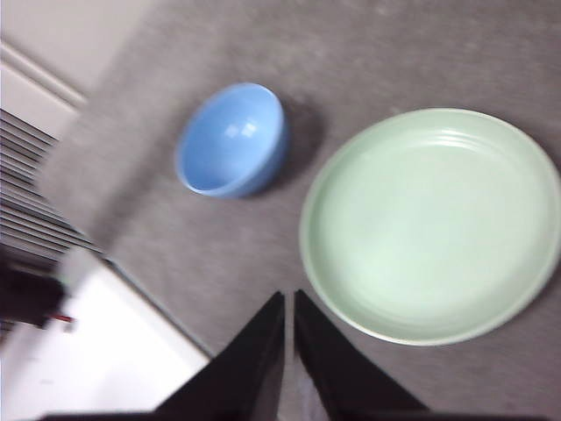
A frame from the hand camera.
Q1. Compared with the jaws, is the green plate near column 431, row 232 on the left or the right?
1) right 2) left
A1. 1)

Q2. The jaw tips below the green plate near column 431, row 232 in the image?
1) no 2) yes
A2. 2)

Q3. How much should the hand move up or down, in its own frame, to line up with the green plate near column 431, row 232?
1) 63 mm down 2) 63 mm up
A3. 1)

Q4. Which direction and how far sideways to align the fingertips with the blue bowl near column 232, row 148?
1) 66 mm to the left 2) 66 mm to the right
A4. 1)

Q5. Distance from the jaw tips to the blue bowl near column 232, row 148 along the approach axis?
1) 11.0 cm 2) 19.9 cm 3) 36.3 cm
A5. 3)

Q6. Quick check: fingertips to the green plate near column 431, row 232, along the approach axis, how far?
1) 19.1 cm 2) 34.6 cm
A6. 1)

